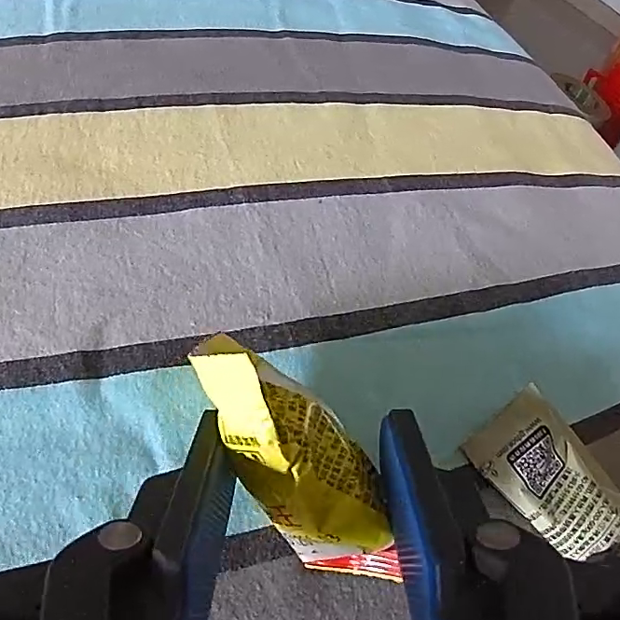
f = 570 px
I'm about to grab the yellow wrapper. How wide is it? Tell me briefly. -> The yellow wrapper is approximately 2.2cm in width.
